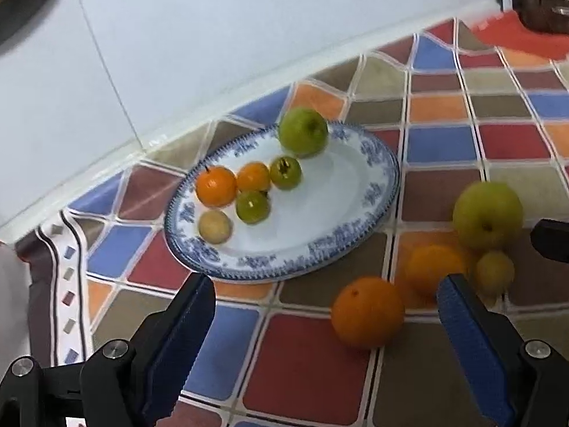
The orange at <367, 315> measures 4.0 centimeters across.
The direct distance between the blue-and-white plate at <347, 189> and the green apple at <486, 210> works out to 13.1 centimeters.
Of the orange at <367, 315> and the blue-and-white plate, the one sitting further away is the blue-and-white plate.
